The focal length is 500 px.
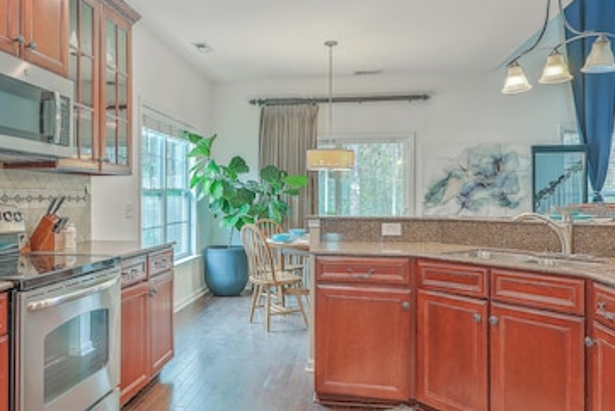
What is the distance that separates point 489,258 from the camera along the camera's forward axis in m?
2.78

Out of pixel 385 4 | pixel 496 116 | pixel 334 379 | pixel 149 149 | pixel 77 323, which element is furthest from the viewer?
pixel 496 116

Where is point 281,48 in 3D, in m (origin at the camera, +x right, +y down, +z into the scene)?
(-0.28, -1.62, 5.11)

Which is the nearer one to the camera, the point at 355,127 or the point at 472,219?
the point at 472,219

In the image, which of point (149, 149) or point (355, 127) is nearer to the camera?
point (149, 149)

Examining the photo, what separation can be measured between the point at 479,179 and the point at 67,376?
542cm

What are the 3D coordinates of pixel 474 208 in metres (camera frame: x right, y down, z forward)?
(2.04, 0.04, 6.36)

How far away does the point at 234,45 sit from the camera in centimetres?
495

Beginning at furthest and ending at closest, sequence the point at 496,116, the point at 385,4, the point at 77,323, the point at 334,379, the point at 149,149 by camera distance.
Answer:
the point at 496,116
the point at 149,149
the point at 385,4
the point at 334,379
the point at 77,323

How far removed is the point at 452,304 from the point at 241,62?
3955mm

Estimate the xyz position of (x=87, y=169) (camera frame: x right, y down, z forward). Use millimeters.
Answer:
(-1341, -218, 2916)

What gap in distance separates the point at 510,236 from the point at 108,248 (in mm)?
2453

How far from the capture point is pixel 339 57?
5.52m

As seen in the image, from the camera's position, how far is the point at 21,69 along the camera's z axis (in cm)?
211

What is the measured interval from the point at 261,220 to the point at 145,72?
194 cm

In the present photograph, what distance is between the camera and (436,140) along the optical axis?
643cm

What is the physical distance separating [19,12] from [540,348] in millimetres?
2794

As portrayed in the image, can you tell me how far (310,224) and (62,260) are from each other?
166cm

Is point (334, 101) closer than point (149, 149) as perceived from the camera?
No

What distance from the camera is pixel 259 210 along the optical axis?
582 centimetres

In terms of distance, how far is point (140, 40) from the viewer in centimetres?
424

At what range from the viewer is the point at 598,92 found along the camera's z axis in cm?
613

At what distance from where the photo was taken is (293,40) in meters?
4.84
